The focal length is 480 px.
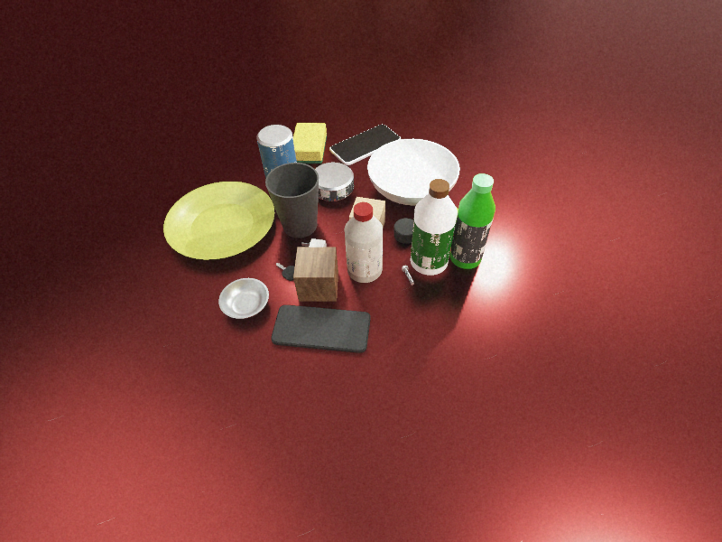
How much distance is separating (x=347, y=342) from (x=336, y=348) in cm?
1.9

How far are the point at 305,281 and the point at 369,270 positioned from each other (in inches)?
4.34

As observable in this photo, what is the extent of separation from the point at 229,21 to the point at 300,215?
3.136 ft

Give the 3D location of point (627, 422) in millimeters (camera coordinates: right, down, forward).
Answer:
(366, 207, 655)

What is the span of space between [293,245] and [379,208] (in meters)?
0.170

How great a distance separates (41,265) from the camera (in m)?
0.857

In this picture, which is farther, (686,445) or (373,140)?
(373,140)

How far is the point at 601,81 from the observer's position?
47.00 inches

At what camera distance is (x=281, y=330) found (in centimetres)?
75.0

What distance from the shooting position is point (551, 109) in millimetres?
1123

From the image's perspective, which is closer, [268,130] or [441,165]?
[268,130]

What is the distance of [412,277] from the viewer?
2.690 feet

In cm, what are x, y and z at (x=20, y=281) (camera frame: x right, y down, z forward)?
(-59.6, 1.8, 83.4)

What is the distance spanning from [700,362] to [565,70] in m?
0.835

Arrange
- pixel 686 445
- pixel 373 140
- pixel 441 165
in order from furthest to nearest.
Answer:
1. pixel 373 140
2. pixel 441 165
3. pixel 686 445

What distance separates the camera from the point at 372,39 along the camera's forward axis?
1.360 meters

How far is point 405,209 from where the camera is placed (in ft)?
3.036

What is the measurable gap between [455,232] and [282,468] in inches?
17.57

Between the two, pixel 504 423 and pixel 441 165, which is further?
pixel 441 165

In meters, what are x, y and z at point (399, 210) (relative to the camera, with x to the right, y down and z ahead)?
(0.074, -0.116, 0.923)

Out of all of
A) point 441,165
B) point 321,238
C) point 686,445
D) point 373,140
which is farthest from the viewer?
point 373,140

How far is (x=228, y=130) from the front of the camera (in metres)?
1.100

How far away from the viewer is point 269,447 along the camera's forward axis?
64.4cm
